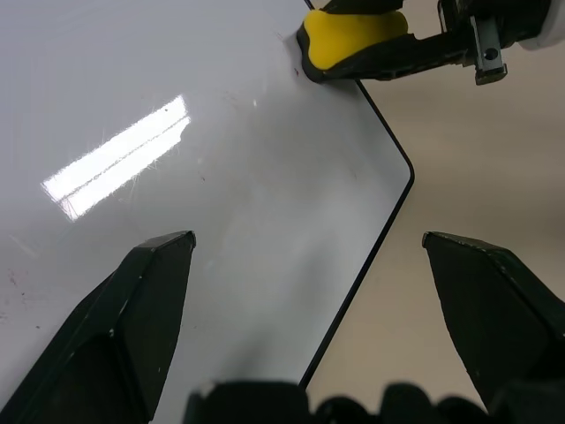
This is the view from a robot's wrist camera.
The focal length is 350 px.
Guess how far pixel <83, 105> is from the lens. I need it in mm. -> 119
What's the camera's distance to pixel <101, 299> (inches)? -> 2.5
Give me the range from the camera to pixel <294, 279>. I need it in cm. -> 16.5
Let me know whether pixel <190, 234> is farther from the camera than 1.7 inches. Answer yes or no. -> Yes.
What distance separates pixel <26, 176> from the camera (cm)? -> 10.4
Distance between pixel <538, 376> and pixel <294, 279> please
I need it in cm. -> 11.1
